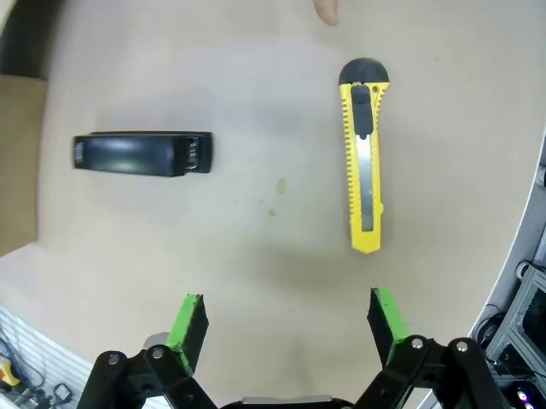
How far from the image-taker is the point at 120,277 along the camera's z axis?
278 millimetres

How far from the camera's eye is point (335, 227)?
24.0 centimetres

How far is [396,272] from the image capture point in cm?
24.2

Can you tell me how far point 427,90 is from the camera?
0.676ft

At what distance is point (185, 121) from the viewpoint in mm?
235

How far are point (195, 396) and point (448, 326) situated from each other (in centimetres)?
26.4

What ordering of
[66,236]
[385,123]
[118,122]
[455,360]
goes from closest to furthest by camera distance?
[455,360], [385,123], [118,122], [66,236]

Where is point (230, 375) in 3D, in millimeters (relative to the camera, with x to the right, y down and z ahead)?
(-44, 172, 289)

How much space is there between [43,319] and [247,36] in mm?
418

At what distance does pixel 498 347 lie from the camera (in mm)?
955

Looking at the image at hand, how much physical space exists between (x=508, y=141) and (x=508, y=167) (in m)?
0.023

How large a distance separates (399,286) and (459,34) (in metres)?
0.222

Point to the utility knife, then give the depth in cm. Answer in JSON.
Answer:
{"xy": [364, 163], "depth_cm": 21.9}

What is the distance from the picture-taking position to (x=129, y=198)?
10.11 inches

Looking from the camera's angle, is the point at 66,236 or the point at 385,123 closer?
the point at 385,123

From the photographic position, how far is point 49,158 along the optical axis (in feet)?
0.852

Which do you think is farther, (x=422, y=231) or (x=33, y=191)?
(x=33, y=191)

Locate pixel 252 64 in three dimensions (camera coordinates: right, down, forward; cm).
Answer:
(-1.5, -11.4, 21.9)
